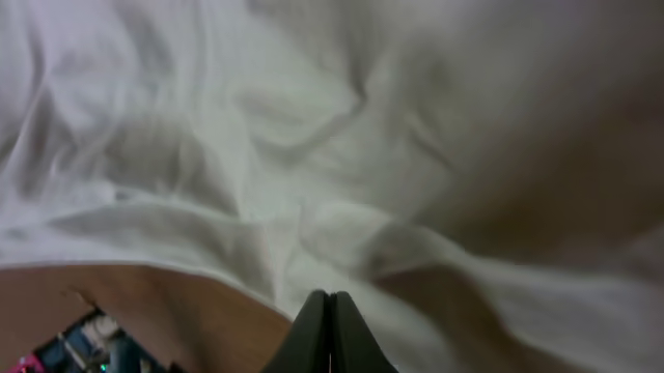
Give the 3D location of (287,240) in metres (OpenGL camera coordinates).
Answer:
(-0.023, -0.032, -0.191)

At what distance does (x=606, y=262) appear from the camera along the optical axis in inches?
3.87

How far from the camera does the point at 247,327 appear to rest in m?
0.281

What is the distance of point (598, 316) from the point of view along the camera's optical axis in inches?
4.14

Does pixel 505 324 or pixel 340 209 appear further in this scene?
pixel 340 209

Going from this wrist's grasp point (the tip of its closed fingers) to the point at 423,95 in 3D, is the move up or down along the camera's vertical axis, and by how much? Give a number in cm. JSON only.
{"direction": "up", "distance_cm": 6.5}

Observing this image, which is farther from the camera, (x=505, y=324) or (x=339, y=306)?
(x=505, y=324)

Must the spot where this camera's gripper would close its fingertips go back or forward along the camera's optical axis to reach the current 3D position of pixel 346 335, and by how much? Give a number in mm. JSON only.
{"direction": "back", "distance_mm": 29}

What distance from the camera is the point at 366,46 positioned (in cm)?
11.8

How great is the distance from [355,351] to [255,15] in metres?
0.136

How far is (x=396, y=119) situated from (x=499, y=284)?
0.071m

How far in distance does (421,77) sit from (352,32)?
0.100 ft

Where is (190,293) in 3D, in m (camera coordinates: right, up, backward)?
(-0.137, -0.107, -0.331)

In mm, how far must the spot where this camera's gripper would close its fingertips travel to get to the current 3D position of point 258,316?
186

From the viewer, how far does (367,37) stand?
0.382ft

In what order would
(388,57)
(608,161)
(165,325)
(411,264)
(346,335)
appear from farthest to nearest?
(165,325)
(411,264)
(388,57)
(608,161)
(346,335)

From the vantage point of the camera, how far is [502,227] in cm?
11.3

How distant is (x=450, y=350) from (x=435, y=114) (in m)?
0.105

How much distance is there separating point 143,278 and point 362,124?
394 millimetres

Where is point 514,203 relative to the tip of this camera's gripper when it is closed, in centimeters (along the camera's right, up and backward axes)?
(6.0, 2.9, -1.3)

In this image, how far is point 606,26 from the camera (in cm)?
7.9

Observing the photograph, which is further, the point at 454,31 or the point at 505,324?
the point at 505,324

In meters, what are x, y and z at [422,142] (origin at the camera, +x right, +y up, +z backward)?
(0.033, 0.015, -0.119)

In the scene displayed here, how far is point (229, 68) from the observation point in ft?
0.543

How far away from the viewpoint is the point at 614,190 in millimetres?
90

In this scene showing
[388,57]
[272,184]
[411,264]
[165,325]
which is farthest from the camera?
[165,325]

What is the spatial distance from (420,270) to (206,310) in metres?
0.253
